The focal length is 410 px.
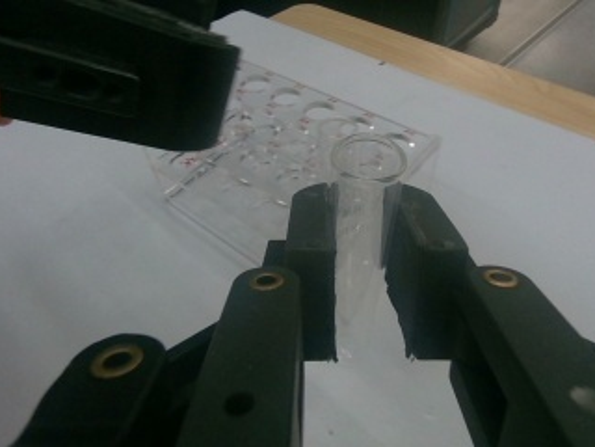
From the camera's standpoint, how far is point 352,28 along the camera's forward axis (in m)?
0.479

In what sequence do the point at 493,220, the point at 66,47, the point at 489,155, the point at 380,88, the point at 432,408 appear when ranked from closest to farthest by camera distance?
the point at 66,47 → the point at 432,408 → the point at 493,220 → the point at 489,155 → the point at 380,88

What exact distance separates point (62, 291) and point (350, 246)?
21.3 cm

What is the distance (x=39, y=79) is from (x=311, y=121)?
15.3cm

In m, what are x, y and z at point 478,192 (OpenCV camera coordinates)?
(0.124, -0.021, 0.266)

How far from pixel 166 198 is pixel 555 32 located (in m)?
2.262

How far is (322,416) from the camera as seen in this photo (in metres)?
0.184

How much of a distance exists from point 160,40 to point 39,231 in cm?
24.9

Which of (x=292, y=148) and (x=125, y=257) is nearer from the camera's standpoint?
(x=292, y=148)

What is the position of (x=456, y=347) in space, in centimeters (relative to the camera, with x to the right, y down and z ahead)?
(3.1, 2.4, 7.7)

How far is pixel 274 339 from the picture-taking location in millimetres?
58

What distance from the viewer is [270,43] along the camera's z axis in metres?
0.423

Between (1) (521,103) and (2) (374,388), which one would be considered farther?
(1) (521,103)

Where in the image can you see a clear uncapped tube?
[359, 224]

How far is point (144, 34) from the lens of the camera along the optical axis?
0.231 feet

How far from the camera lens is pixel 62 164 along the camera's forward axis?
316 mm

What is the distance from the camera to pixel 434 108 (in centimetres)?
33.0

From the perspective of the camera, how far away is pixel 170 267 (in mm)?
246
